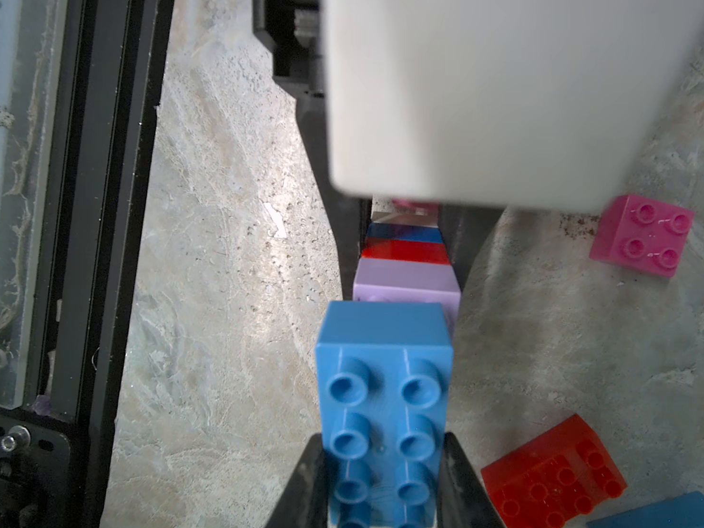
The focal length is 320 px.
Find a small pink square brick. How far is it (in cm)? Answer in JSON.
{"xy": [643, 229], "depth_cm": 15.3}
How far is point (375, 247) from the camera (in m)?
0.12
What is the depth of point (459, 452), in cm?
8.4
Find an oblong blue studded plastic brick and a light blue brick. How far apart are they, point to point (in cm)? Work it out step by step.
Oblong blue studded plastic brick: at (354, 475), depth ≈ 8.3 cm
Light blue brick: at (383, 348), depth ≈ 7.7 cm
Offset across the image ≈ 3.3 cm
Depth offset = 8.3 - 7.7 = 0.6 cm
Distance = sqrt(offset across the image^2 + depth offset^2) = sqrt(3.3^2 + 0.6^2) = 3.4 cm
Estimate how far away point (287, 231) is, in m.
0.19
